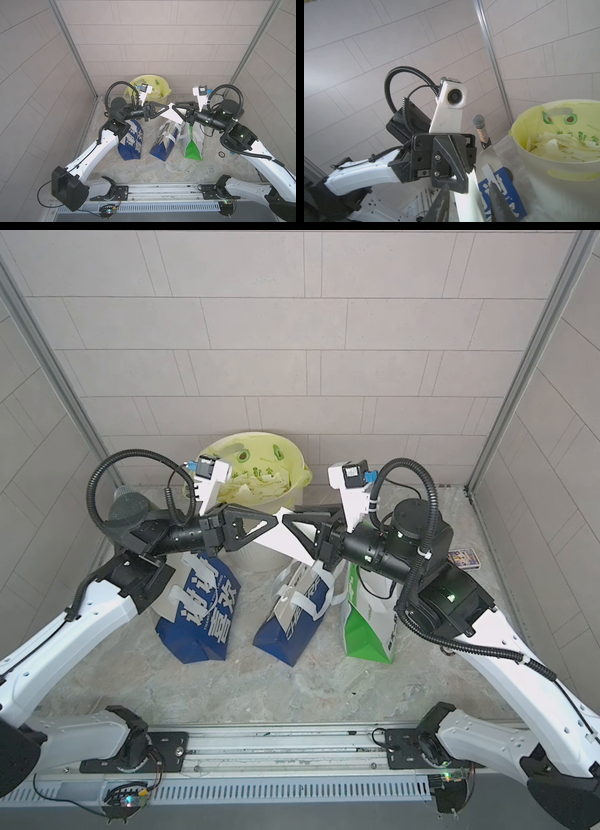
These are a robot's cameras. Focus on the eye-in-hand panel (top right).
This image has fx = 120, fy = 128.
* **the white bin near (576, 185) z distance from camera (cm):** 27
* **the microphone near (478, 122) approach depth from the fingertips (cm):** 36
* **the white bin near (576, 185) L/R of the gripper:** right
